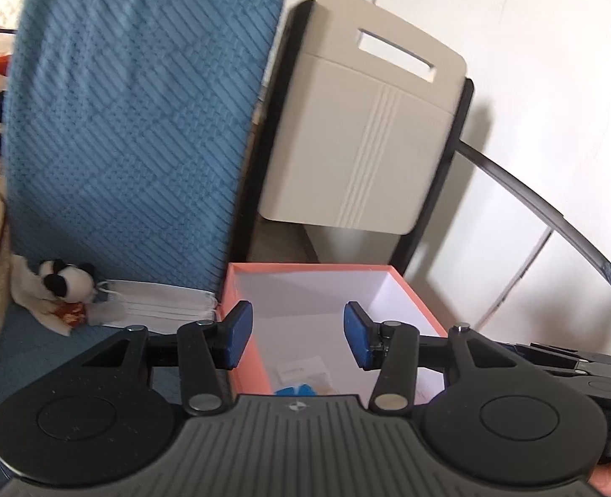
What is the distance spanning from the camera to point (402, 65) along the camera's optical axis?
0.39 meters

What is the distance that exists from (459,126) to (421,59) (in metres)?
0.14

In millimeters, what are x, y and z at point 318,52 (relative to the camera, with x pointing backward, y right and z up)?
(-336, 17, 242)

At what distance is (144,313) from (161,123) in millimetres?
282

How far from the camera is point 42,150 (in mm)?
281

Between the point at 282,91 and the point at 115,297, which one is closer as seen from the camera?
the point at 282,91

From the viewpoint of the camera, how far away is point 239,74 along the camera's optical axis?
31.7 centimetres

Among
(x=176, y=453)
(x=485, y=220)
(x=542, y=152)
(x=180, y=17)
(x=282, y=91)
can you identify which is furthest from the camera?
(x=485, y=220)

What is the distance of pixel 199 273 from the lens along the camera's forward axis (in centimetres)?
44.4

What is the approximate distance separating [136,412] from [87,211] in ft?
1.32

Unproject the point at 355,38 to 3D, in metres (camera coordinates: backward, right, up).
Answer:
(-0.337, 0.066, 0.271)

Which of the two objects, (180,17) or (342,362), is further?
(342,362)

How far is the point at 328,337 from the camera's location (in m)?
0.53

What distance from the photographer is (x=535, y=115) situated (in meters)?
0.42

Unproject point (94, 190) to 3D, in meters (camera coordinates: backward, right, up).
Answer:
(-0.337, -0.276, 0.073)

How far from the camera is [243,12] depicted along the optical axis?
27.8 cm

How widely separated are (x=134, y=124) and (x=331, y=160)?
0.874 ft

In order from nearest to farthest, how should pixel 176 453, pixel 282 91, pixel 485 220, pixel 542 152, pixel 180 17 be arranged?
pixel 176 453
pixel 180 17
pixel 282 91
pixel 542 152
pixel 485 220

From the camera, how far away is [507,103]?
1.567 ft

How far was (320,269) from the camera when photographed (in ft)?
1.63

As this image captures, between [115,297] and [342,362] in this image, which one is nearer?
[115,297]

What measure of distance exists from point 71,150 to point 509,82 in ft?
2.48

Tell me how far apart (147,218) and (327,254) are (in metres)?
0.87
